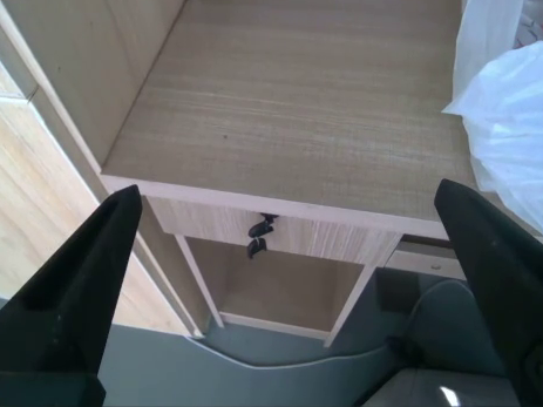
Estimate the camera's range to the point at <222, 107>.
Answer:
44.6 cm
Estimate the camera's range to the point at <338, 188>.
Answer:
38.9 cm
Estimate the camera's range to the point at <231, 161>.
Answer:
40.4 cm
